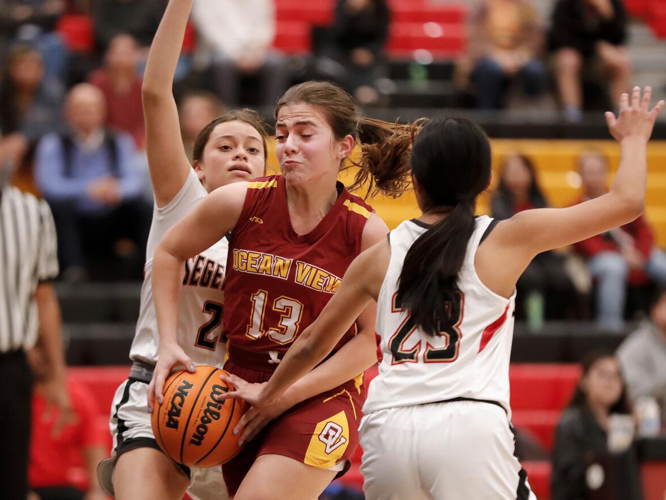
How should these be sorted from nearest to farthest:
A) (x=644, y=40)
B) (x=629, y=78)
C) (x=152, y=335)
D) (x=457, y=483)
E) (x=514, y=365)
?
1. (x=457, y=483)
2. (x=152, y=335)
3. (x=514, y=365)
4. (x=629, y=78)
5. (x=644, y=40)

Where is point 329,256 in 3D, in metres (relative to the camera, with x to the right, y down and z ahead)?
(-0.01, 0.02, 7.33)

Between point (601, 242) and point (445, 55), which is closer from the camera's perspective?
point (601, 242)

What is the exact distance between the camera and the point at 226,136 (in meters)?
8.25

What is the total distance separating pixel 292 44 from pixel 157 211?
55.8 ft

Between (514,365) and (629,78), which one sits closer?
(514,365)

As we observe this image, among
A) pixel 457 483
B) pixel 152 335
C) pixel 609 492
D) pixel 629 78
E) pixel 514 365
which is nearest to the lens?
pixel 457 483

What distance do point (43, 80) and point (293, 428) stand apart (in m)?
12.9

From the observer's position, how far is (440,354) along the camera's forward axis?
245 inches

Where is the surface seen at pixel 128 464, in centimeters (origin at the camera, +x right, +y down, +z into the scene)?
(-71, 74, 748)

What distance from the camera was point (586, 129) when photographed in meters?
21.6

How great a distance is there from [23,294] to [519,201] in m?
6.56

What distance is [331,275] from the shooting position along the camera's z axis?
7.29 m

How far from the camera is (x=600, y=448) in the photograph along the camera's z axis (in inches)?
537

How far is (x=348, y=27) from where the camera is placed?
72.2 ft

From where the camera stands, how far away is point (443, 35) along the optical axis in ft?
84.6

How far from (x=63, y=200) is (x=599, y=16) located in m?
6.80

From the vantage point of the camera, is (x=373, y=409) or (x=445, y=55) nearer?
(x=373, y=409)

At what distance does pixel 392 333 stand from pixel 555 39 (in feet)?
51.8

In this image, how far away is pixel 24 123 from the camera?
19113mm

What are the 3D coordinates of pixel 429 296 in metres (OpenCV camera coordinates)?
(0.28, 0.13, 6.21)

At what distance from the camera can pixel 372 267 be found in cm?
650

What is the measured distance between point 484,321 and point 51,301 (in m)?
5.74
